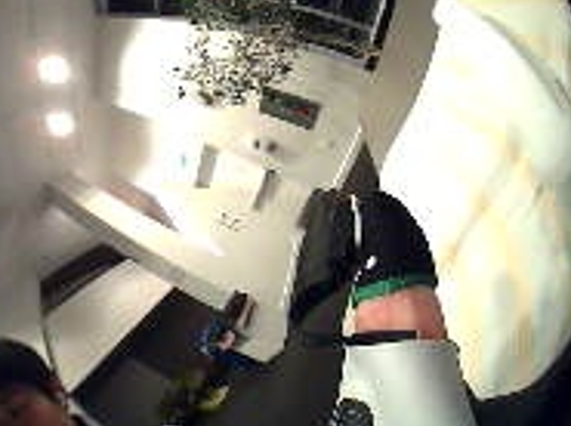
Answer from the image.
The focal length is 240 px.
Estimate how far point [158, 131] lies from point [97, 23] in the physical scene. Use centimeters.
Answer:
207.8 cm
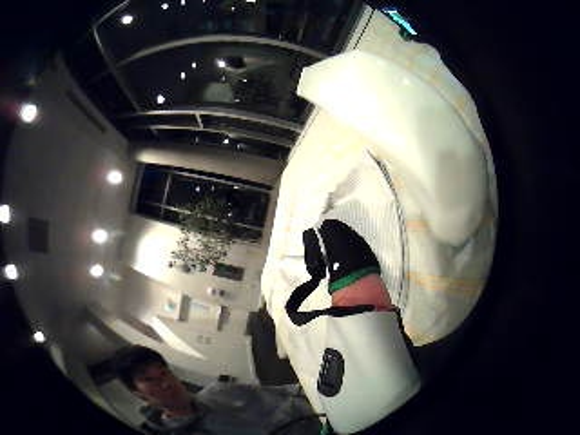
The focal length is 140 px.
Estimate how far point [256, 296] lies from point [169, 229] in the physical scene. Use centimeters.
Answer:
262.1 cm
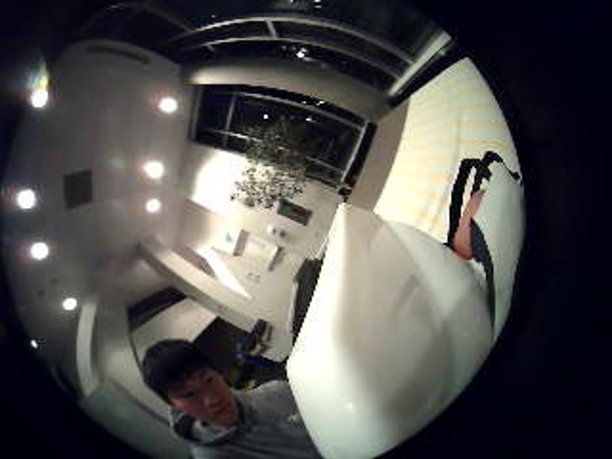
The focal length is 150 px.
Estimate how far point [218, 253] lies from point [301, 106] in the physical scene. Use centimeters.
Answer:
418.1 cm
